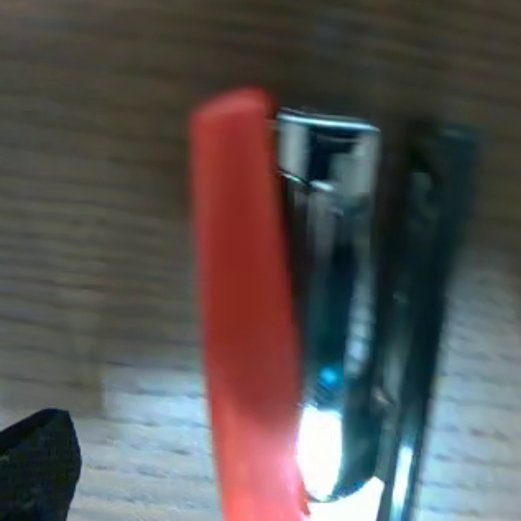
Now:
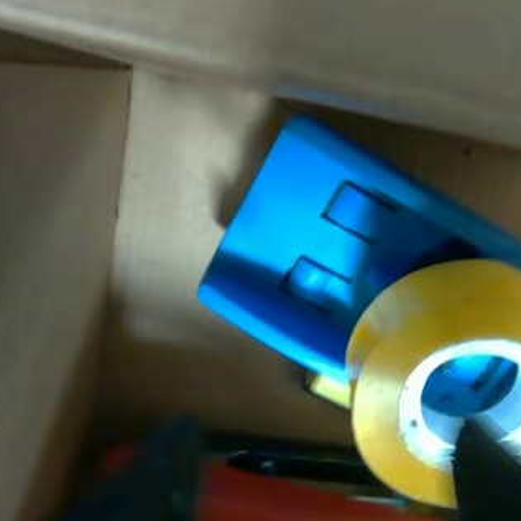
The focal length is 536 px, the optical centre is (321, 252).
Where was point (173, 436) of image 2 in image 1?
on the gripper
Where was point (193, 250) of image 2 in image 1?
out of view
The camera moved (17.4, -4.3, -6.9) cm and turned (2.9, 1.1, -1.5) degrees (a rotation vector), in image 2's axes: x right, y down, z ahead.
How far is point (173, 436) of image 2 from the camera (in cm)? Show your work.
In image 1: it moves with the camera, so can't triangulate
Depth by eye ≈ 8.4 cm
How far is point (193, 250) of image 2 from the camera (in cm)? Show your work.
In image 1: out of view, so can't triangulate
Depth by eye ≈ 16.0 cm
